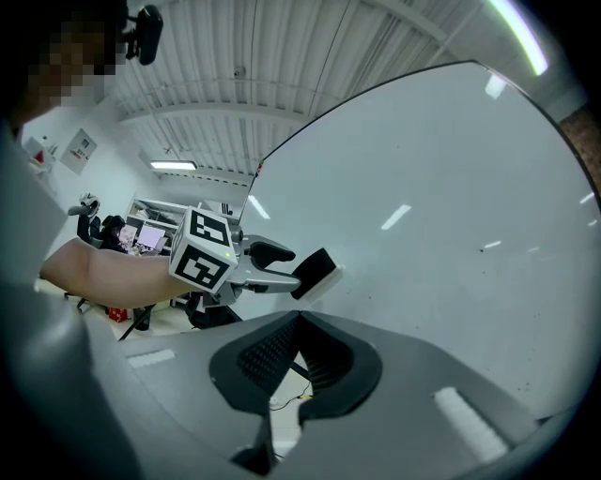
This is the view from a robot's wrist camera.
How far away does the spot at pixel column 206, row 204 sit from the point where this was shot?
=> About 377 cm.
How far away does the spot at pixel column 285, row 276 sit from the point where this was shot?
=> About 22 cm.
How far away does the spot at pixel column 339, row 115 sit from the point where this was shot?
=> About 46 cm.
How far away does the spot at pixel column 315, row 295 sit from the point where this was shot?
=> About 27 cm.
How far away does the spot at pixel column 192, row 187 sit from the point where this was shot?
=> About 340 cm.
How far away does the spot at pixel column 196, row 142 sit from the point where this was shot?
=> About 228 cm.
